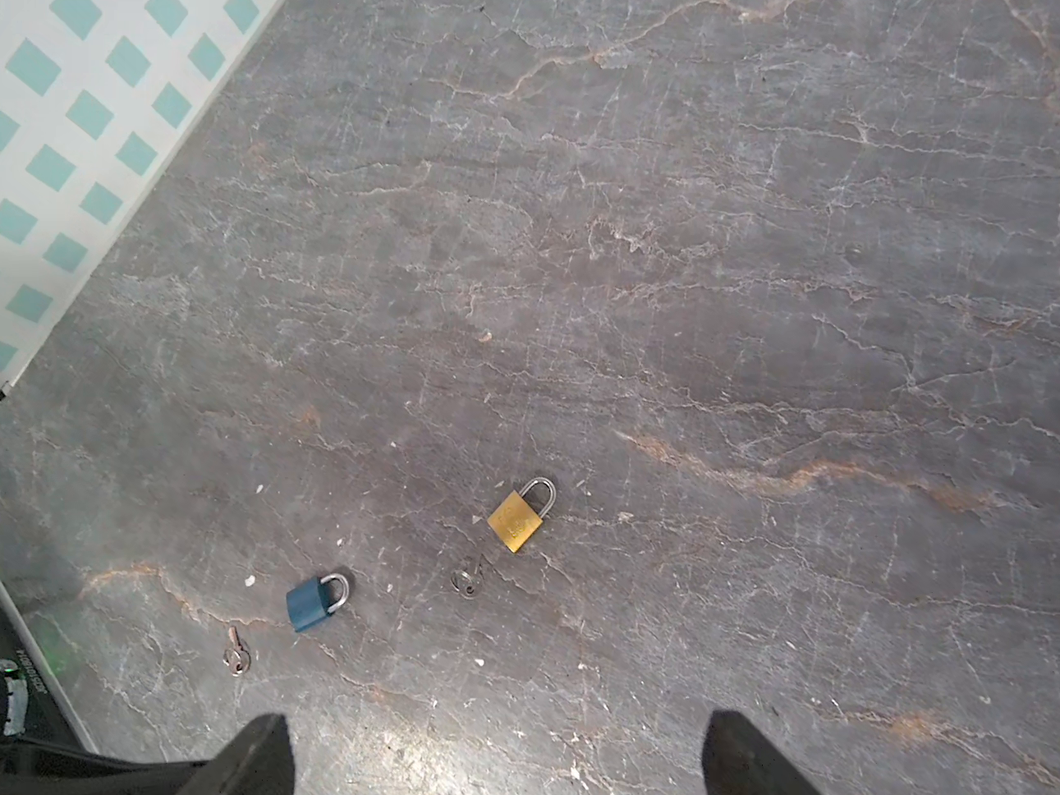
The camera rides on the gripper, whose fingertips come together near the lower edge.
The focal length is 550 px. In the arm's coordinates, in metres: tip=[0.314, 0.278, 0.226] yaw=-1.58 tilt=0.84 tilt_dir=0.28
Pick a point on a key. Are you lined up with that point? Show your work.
Key: pixel (467, 581)
Spot straight below the gripper: (617, 675)
Offset right in the image ≈ -0.083 m
Offset up in the image ≈ 0.048 m
Image right, in the arm's axes = (cos(yaw), sin(yaw)) = (cos(-1.58), sin(-1.58)) = (-0.009, -1.000)
Image up, in the arm's axes = (-sin(yaw), cos(yaw)) = (1.000, -0.009)
Move = offset right × image right + offset up × image up = -0.083 × (-0.009, -1.000) + 0.048 × (1.000, -0.009) = (0.049, 0.083) m
Target = tip + move = (0.314, 0.278) + (0.049, 0.083) = (0.363, 0.361) m
Length of the move = √(0.049² + 0.083²) = 0.096 m
Lined up (within 0.02 m)? 0.096 ≥ 0.02, so no
